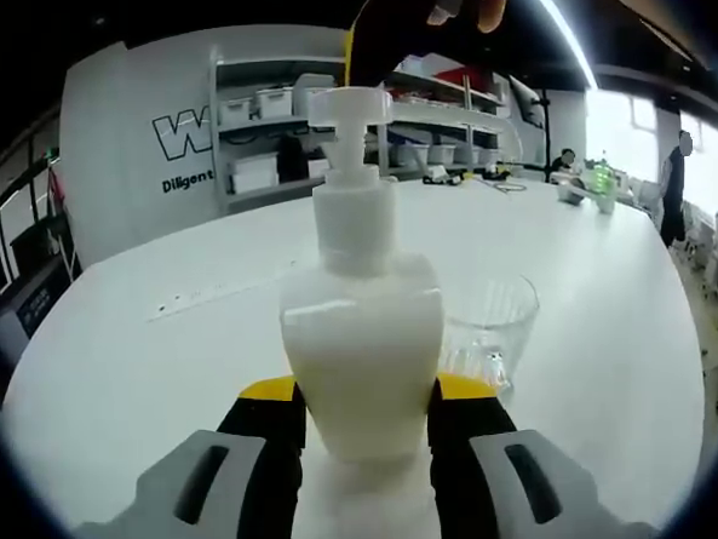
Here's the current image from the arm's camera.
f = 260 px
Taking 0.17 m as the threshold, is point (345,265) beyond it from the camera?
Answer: no
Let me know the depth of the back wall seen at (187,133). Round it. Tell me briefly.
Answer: Somewhere near 1.8 m.
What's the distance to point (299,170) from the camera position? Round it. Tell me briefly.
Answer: About 2.2 m from the camera.
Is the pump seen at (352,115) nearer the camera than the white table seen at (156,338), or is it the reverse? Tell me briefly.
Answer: the pump
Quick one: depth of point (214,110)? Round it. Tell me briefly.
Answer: Somewhere near 1.4 m.
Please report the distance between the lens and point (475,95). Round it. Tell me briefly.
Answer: 2.8 m or so.
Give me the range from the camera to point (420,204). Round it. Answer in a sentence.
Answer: It's roughly 0.7 m from the lens.
